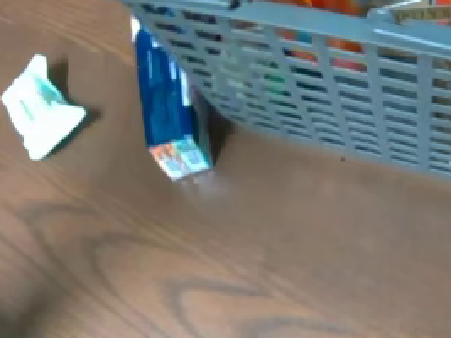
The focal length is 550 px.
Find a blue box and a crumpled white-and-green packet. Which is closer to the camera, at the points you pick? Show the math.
Blue box: at (169, 103), depth ≈ 56.1 cm
Crumpled white-and-green packet: at (41, 105), depth ≈ 63.5 cm
Comparison: 56.1 < 63.5
Answer: blue box
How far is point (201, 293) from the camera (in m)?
0.556
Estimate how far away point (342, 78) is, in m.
0.418
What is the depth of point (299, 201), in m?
0.576
